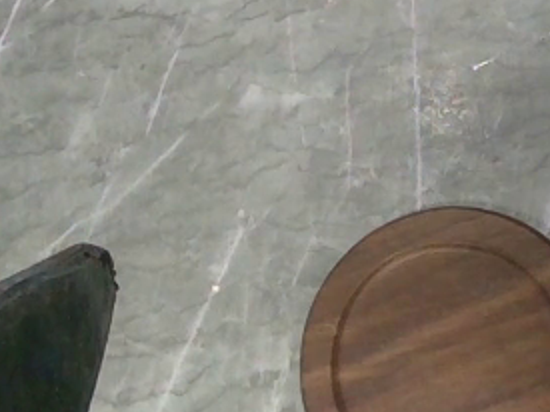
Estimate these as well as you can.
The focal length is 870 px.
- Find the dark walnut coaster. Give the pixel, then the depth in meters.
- (457, 371), 0.24 m
